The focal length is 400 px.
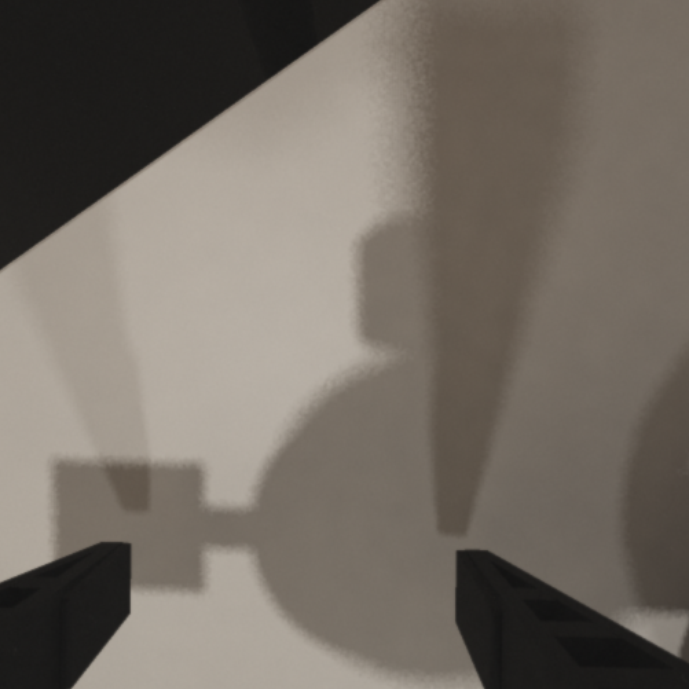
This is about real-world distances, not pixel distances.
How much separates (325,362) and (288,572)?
2.24 inches

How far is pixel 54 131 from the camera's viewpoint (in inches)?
37.22

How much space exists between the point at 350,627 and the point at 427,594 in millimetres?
22

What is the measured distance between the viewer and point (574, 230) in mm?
102

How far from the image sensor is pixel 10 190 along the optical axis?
0.95 m

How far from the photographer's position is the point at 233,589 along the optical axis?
0.11 m

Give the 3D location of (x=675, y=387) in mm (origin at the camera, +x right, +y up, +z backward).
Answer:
(82, -11, -103)

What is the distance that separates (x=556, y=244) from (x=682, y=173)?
34 millimetres

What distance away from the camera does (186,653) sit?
0.349 ft

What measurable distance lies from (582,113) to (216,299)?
0.332 ft

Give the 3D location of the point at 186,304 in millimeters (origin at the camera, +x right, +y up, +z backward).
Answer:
(-42, 10, -104)

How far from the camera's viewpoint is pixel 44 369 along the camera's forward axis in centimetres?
10.5

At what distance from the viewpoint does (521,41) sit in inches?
4.00

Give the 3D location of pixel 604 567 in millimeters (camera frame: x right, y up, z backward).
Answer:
(66, -57, -104)

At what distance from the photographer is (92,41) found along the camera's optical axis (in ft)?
3.08

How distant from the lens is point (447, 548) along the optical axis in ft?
0.34
